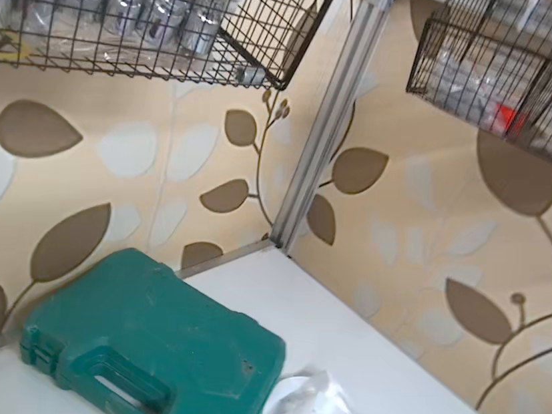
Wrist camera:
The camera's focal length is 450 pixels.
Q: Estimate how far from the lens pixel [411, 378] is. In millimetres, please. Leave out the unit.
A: 630
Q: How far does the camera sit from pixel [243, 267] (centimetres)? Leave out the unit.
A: 71.0
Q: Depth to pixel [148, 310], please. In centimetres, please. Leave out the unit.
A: 47.2
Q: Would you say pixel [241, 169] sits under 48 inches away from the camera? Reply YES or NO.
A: YES
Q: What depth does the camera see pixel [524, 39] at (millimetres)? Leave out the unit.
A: 596
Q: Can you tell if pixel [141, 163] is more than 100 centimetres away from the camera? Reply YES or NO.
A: NO
